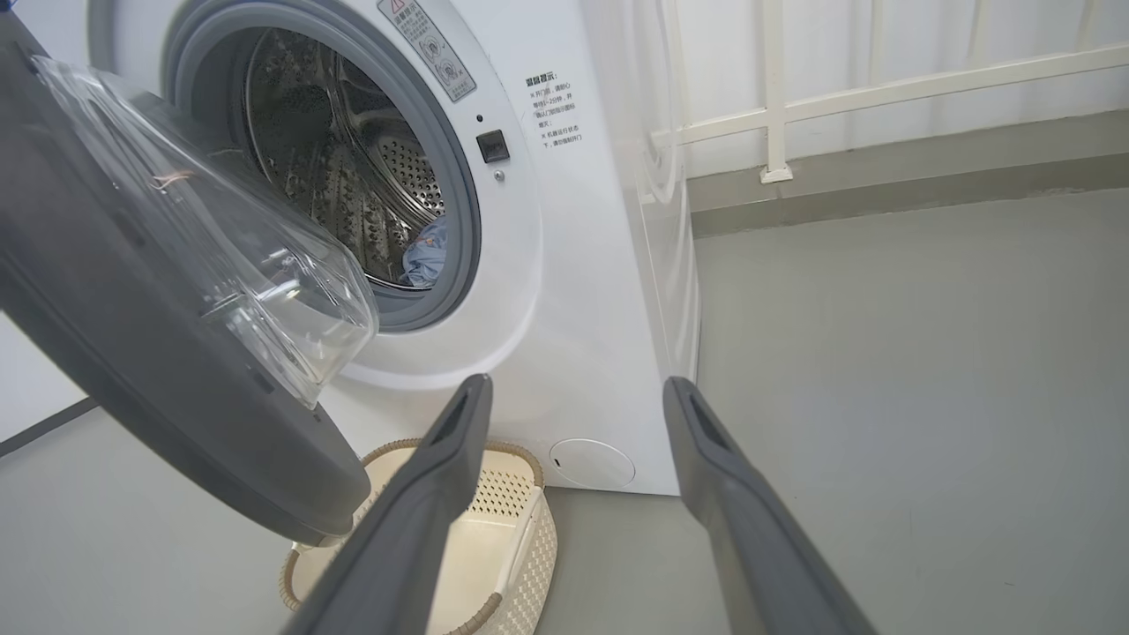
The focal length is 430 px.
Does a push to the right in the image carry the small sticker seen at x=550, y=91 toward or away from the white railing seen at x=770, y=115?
toward

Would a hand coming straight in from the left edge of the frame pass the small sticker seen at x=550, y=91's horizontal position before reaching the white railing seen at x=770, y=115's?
yes

